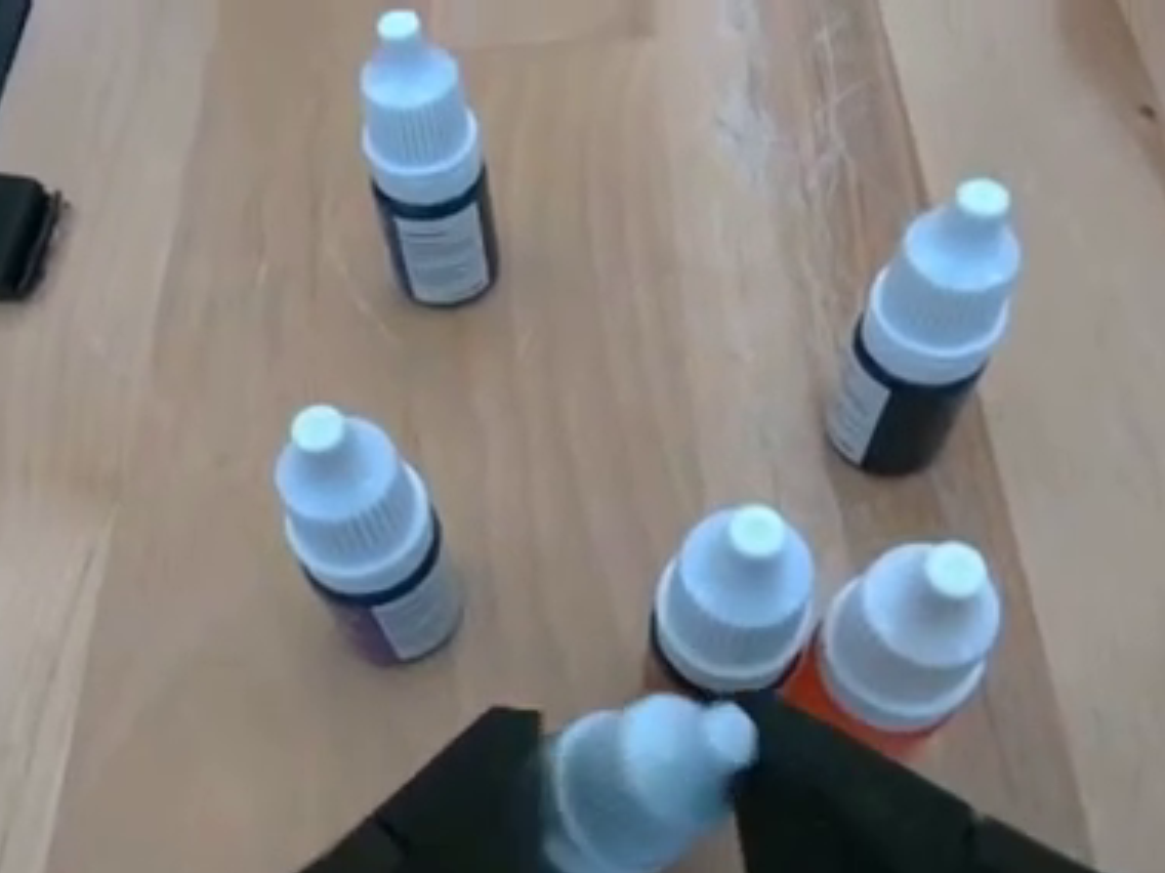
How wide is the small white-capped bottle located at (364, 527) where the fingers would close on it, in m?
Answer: 0.017 m.
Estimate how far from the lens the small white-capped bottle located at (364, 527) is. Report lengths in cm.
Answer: 11.5 cm.
